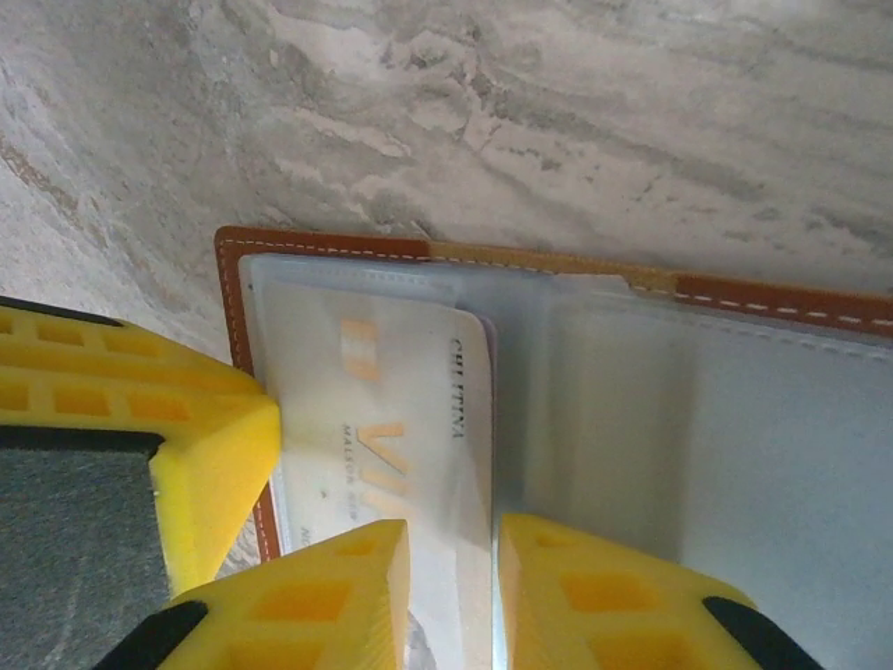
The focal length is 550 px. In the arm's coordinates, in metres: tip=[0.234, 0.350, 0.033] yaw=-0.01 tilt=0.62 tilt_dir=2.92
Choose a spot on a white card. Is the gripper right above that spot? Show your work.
White card: pixel (398, 420)
Going straight down, the gripper lands at: (474, 521)
Offset right in the image ≈ -0.016 m
Offset up in the image ≈ 0.017 m
Image right, in the arm's axes = (cos(yaw), sin(yaw)) = (cos(-0.01), sin(-0.01)) = (1.000, -0.010)
Image up, in the arm's axes = (-sin(yaw), cos(yaw)) = (0.010, 1.000)
Move = offset right · image right + offset up · image up = -0.016 · (1.000, -0.010) + 0.017 · (0.010, 1.000) = (-0.016, 0.017) m
New position = tip + move = (0.234, 0.350) + (-0.016, 0.017) = (0.218, 0.367) m
Length of the move = √((-0.016)² + 0.017²) = 0.023 m
Lined up (within 0.02 m)? 0.023 ≥ 0.02, so no
